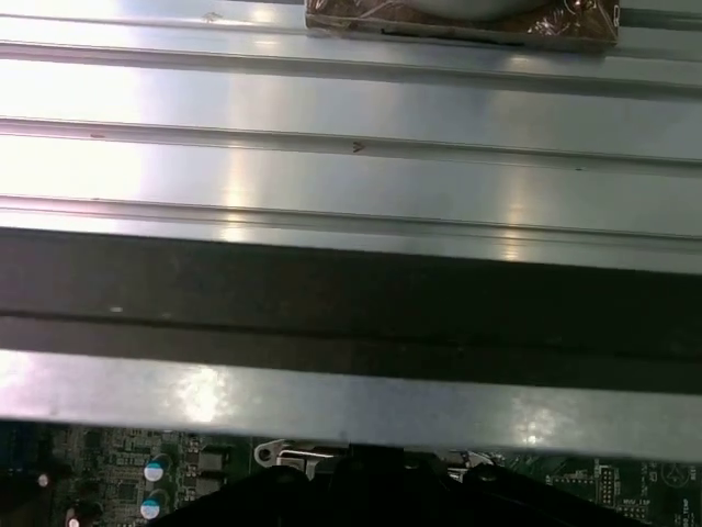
Operator: Estimate how far from the lens the spot at pixel (578, 82) is. Use millimetres. Tell me briefly.
Robot: The depth is 222 mm.
Operator: camera to the spot at pixel (52, 212) distance pls
Use millimetres. Tell me briefly.
Robot: Estimated at 217 mm.
Operator: Give me the range from the camera to the spot at pixel (133, 77). Use millimetres. Tell me briefly.
Robot: Somewhere near 221 mm.
Operator: How far back from the lens is the spot at pixel (40, 58) in millimetres? Tell me briefly.
Robot: Its depth is about 222 mm.
Operator: Need depth of the spot at pixel (78, 66) from the camera. Use millimetres. Tell me briefly.
Robot: Approximately 222 mm.
Operator: Checking: how far is the spot at pixel (457, 190) from my camera right now in millimetres? Tell me briefly.
Robot: Estimated at 220 mm.
Operator: Checking: how far is the spot at pixel (456, 239) from my camera right now in millimetres? Tell me briefly.
Robot: The depth is 220 mm.
